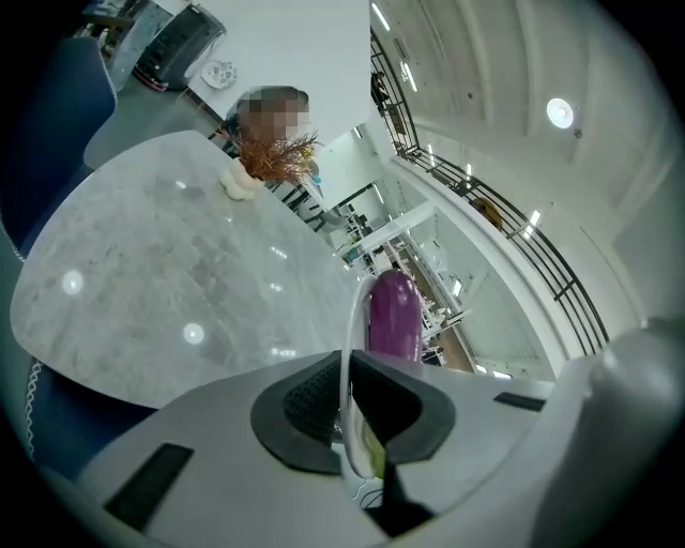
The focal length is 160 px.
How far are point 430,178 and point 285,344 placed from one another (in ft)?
14.77

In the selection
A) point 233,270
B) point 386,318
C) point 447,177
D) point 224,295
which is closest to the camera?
point 386,318

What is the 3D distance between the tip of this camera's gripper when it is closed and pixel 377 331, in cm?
5.6

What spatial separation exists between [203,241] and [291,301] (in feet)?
0.80

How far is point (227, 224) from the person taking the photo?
0.32m

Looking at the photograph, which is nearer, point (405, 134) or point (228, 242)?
point (228, 242)

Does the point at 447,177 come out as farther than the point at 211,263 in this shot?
Yes

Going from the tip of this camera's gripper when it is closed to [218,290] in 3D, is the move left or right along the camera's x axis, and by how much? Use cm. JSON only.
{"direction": "left", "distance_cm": 22.6}

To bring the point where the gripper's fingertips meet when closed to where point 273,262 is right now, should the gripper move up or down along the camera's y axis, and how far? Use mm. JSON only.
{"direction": "up", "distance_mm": 80}

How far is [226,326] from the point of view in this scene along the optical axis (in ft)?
0.72

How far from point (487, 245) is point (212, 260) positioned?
11.136ft

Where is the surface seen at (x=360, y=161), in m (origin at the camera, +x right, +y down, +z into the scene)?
(0.560, -4.140, 5.300)

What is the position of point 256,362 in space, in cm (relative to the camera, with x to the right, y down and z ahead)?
(-15.0, 15.2, 23.4)

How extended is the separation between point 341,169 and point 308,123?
3563 mm

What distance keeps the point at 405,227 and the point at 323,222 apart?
215.3 centimetres

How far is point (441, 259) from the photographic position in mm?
2698

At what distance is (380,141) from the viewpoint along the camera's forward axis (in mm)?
3937

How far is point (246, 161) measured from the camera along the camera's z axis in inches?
12.28

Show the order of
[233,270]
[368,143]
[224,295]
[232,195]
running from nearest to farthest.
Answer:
[224,295]
[233,270]
[232,195]
[368,143]

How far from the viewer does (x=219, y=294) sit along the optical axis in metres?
0.24

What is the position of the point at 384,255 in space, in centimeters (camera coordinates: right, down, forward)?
(83.3, -36.4, 332.5)

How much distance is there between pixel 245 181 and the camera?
34.1 centimetres

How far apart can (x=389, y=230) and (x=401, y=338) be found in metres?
3.43

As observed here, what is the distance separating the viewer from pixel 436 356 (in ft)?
14.63

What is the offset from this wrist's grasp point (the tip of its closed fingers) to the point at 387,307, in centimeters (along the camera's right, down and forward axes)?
(3.7, -1.7, 5.3)

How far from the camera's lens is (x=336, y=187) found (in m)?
5.88
